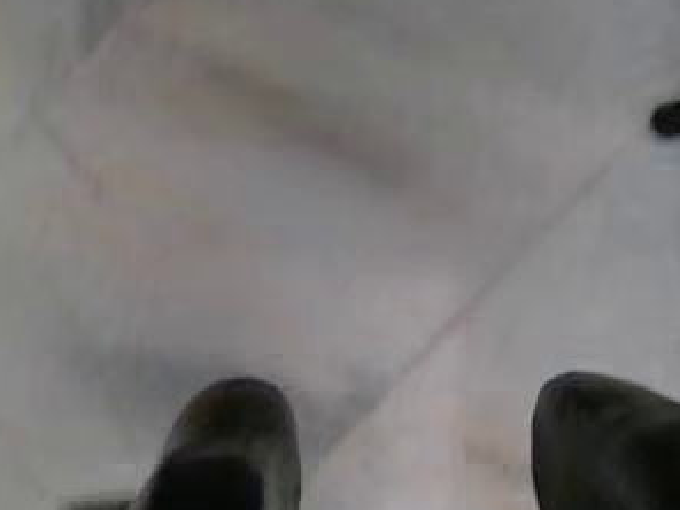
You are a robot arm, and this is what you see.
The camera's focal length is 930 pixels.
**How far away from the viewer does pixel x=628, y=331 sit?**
approximately 648 mm

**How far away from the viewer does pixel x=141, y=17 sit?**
approximately 686 mm

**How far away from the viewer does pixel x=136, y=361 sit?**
approximately 648 mm

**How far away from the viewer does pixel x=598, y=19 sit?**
approximately 680 mm

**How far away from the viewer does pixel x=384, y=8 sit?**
approximately 684 mm

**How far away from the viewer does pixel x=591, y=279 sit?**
approximately 654 mm

